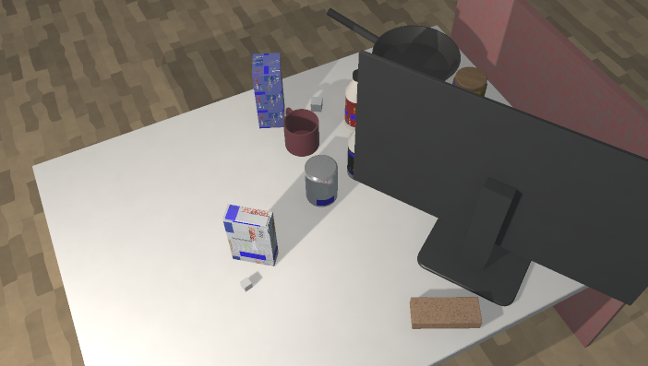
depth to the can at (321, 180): 1.36 meters.
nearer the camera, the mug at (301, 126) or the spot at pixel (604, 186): The spot at pixel (604, 186).
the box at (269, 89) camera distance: 1.48 meters.
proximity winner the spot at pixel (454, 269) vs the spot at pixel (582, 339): The spot at pixel (454, 269).
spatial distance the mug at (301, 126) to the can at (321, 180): 0.26 meters.
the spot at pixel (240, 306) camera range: 1.30 meters.
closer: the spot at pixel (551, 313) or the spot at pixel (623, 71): The spot at pixel (551, 313).
